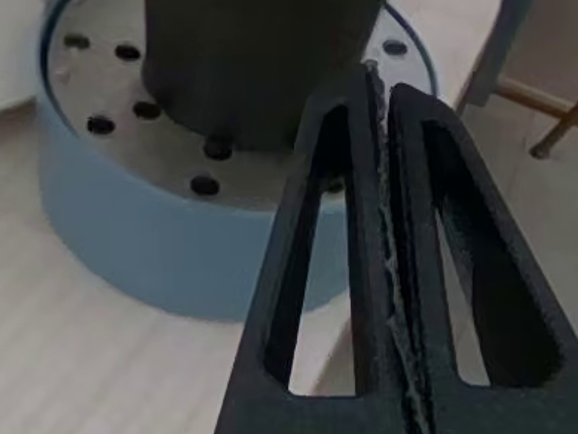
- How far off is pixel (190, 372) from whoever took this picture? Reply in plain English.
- Approximately 28.0 cm.
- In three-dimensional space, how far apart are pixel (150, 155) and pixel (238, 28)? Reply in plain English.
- roughly 4.8 cm
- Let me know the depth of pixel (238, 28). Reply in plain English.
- Depth: 23.3 cm.
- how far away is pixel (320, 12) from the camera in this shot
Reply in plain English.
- Roughly 23.0 cm from the viewpoint.
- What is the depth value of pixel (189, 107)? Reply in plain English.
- About 26.3 cm from the camera.
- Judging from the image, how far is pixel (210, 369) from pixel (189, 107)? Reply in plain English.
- About 7.6 cm apart.
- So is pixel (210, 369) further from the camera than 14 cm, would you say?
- yes
